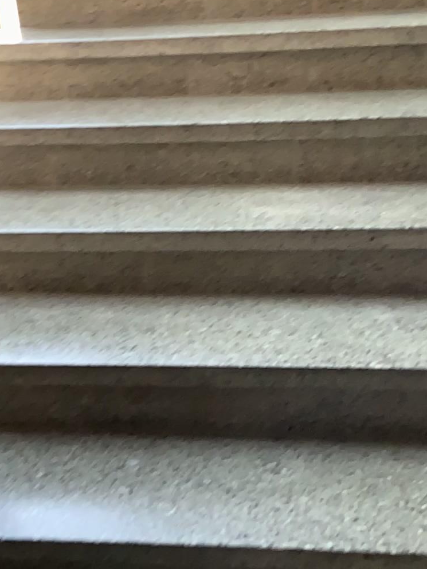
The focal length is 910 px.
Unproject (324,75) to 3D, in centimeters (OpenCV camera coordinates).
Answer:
(25, -48, 209)

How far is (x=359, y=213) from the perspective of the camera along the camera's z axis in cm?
179

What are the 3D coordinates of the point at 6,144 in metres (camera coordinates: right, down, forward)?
(-0.48, -0.33, 2.12)

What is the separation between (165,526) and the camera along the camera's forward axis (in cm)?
144

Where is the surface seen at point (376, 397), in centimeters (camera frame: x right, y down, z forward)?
(28, 20, 159)

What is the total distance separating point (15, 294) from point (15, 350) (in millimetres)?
191

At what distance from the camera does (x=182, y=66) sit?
2.14 metres

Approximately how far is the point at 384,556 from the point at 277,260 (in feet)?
2.07

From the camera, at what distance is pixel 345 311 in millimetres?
1628

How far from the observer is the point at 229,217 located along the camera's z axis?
72.2 inches

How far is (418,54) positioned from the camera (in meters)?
2.13

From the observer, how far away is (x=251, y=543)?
140 centimetres

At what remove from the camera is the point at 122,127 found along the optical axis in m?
2.10

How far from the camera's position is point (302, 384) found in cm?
163
